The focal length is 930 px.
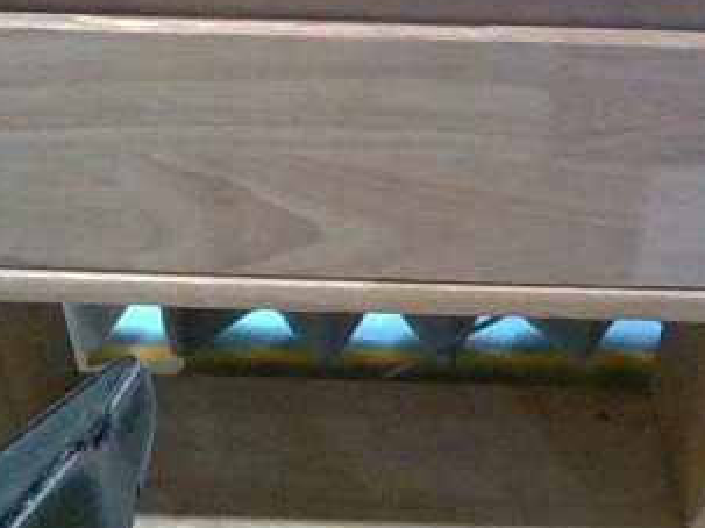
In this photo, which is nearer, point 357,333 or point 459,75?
point 459,75

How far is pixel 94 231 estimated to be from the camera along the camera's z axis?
1.518 ft

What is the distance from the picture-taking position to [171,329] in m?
0.952

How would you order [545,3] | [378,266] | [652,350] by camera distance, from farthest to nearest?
[652,350], [378,266], [545,3]

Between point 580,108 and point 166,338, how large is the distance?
0.673 meters

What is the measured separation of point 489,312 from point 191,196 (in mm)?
156

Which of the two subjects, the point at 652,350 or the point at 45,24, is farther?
the point at 652,350

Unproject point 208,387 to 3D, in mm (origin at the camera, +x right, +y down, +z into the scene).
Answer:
(-137, 118, 924)

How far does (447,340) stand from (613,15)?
0.602 metres

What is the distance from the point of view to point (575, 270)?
0.447 m

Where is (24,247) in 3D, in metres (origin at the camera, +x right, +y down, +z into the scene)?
(-0.161, -0.009, 0.473)

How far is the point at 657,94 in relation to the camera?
1.265 ft

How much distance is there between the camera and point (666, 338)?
2.709 feet

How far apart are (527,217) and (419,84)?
85 millimetres

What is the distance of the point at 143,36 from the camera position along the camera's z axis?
1.295 ft

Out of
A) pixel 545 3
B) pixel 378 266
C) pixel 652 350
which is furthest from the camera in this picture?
pixel 652 350

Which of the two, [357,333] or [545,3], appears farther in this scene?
[357,333]

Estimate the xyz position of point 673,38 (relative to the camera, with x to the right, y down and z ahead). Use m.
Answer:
(0.134, -0.094, 0.374)

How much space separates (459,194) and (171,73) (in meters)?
0.139

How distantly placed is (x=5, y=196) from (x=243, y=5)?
6.05 inches

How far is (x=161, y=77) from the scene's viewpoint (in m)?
0.406

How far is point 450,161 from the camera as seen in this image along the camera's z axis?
41.7 centimetres

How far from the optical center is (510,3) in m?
0.377
